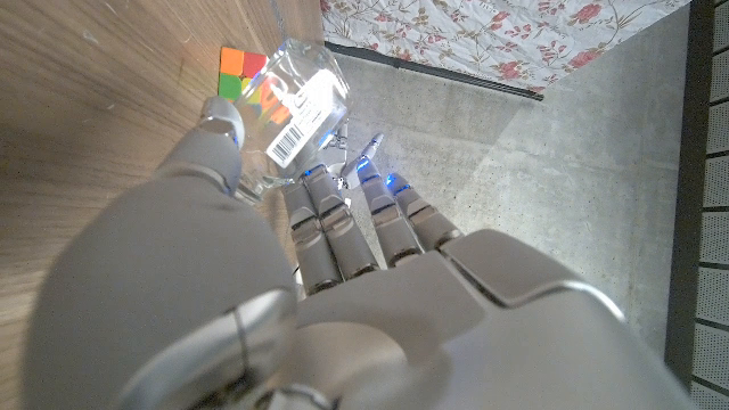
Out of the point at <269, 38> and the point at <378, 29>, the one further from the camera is the point at <378, 29>.
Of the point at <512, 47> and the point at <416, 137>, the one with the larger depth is the point at <416, 137>.
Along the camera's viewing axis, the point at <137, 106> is 181 millimetres out.
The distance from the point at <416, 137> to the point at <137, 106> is 939 millimetres.
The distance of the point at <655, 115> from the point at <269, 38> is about 1587 millimetres.
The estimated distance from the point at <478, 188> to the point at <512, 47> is 452 millimetres.
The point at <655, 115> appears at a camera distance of 1101 millimetres.
